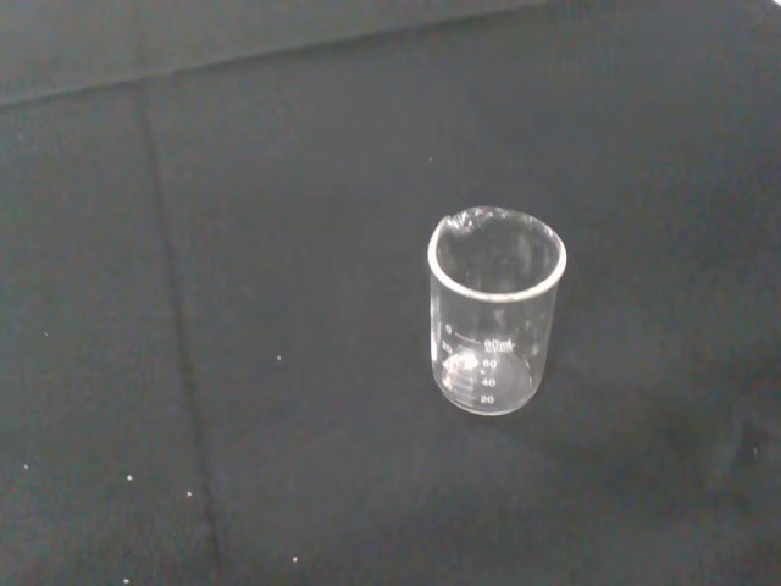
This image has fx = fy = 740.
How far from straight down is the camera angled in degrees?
44 deg
